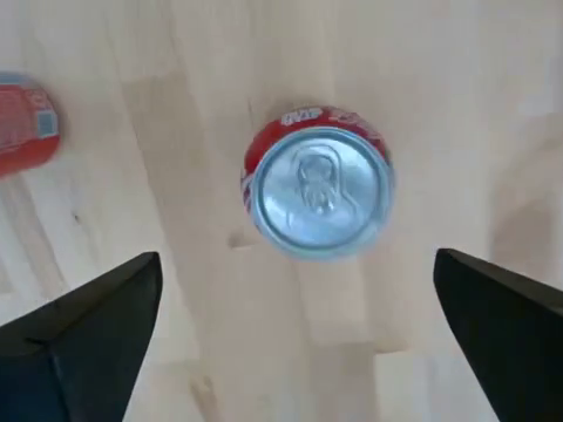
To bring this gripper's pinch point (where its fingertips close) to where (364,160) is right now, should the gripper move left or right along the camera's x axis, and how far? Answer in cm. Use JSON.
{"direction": "right", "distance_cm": 2.6}

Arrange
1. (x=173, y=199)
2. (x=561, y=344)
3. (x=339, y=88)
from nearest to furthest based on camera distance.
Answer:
(x=561, y=344), (x=339, y=88), (x=173, y=199)

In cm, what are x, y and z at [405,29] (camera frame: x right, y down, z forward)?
(7.6, -11.1, 23.7)

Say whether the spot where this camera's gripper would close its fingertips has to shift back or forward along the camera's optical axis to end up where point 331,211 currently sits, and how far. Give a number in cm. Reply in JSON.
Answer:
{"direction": "forward", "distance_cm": 4.0}

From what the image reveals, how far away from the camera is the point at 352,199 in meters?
0.148

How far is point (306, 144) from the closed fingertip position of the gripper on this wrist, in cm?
5.5

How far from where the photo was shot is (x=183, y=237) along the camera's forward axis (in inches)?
11.13

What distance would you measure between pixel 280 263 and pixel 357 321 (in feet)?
0.257

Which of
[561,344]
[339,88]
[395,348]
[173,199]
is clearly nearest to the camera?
[561,344]

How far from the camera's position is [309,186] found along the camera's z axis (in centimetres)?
14.7

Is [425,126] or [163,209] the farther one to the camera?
[163,209]

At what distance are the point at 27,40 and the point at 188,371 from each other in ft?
0.908

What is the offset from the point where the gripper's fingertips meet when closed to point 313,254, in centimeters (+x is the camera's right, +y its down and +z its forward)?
(0.8, -0.1, 4.8)

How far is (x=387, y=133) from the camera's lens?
25.7cm

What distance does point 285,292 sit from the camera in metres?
0.296

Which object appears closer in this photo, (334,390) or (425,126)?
(425,126)

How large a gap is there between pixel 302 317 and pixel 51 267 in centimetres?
20.4

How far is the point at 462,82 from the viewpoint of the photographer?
24.7 cm

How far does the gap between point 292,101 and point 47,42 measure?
0.165 m

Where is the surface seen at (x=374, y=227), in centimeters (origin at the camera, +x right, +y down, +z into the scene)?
(3.7, 0.7, 15.3)

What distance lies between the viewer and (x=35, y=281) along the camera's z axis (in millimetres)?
298

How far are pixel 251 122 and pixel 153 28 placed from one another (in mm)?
85

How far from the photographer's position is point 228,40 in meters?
0.239

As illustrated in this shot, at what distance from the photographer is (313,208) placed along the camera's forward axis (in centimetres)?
14.9

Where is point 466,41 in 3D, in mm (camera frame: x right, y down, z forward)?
(113, -104, 239)

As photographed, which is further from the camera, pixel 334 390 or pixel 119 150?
pixel 334 390

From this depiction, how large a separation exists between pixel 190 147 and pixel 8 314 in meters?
0.219
